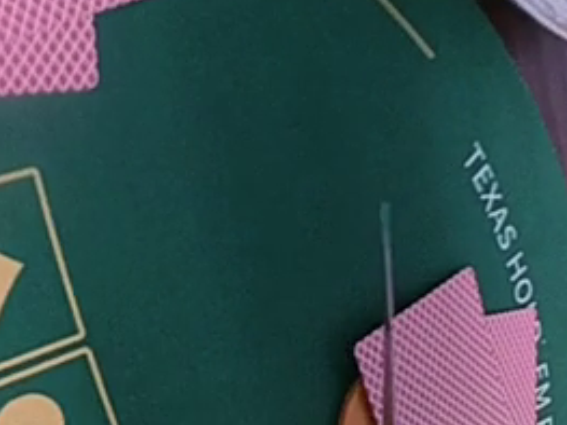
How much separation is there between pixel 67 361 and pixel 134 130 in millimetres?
60

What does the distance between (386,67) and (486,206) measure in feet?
0.22

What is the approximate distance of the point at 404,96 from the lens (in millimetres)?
241

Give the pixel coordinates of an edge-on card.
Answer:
(384, 369)

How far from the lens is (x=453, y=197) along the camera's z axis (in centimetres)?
25.4

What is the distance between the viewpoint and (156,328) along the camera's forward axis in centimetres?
18.7

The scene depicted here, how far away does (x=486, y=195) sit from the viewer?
26.5cm

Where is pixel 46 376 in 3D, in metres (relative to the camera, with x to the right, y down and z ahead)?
(-0.058, 0.040, 0.169)

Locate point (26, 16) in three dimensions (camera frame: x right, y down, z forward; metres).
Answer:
(-0.064, -0.047, 0.168)

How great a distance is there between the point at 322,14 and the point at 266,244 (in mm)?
74

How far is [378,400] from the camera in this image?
224 millimetres

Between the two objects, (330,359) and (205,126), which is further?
(330,359)

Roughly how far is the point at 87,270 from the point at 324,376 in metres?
0.08

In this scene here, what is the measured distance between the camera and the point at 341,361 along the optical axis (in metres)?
0.22

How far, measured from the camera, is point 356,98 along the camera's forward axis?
229 millimetres

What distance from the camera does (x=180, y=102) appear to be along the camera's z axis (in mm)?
193

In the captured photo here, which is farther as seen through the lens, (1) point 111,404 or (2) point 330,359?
(2) point 330,359

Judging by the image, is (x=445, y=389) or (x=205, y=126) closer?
(x=205, y=126)
